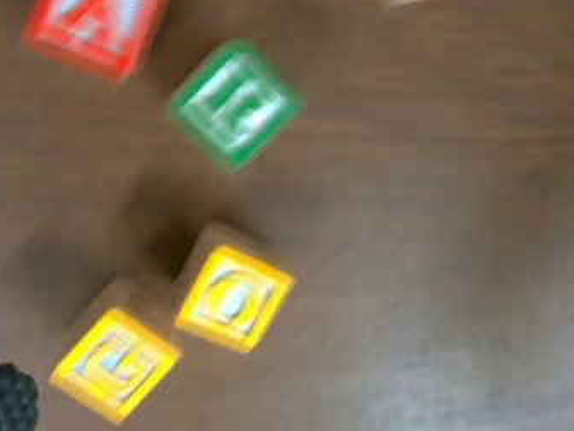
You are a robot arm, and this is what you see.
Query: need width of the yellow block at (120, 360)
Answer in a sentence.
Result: The estimated width of the yellow block at (120, 360) is 2.9 centimeters.
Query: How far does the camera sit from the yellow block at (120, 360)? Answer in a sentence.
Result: Looking through the camera, the yellow block at (120, 360) is about 18.8 centimeters away.
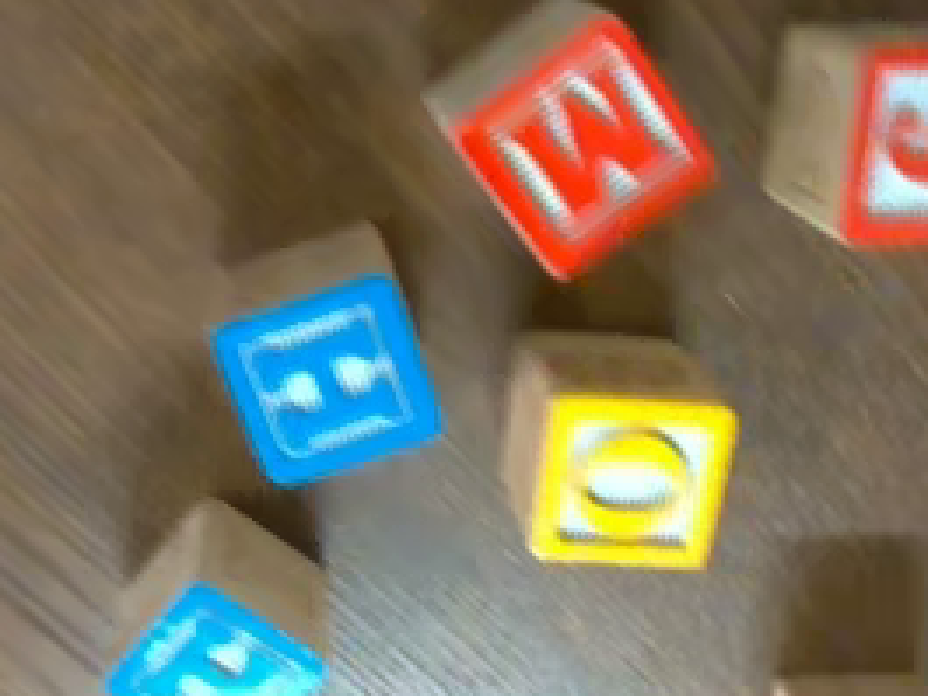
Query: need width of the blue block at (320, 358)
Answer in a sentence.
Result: The estimated width of the blue block at (320, 358) is 3.0 centimeters.
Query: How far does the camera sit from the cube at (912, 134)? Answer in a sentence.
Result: Looking through the camera, the cube at (912, 134) is about 16.9 centimeters away.
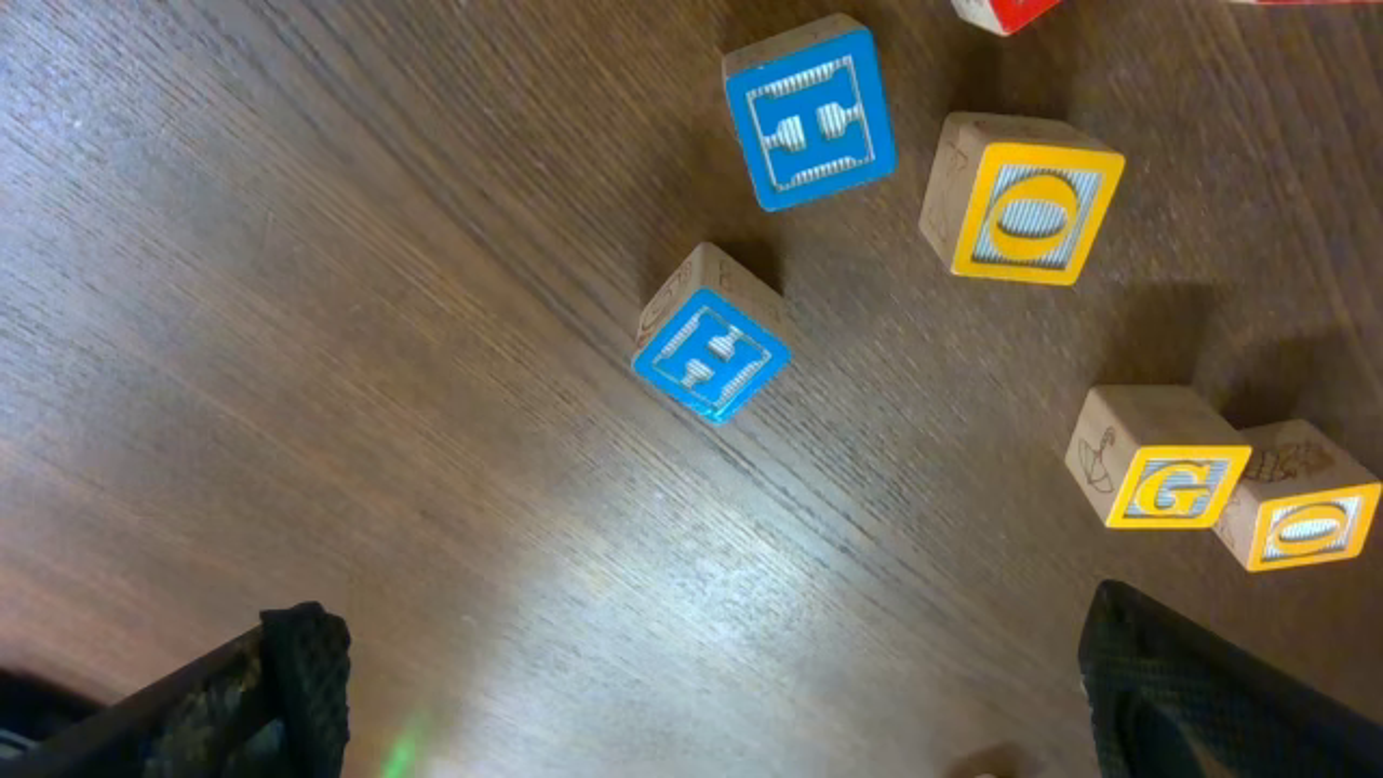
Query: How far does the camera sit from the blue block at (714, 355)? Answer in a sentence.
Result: Looking through the camera, the blue block at (714, 355) is about 17.5 centimeters away.
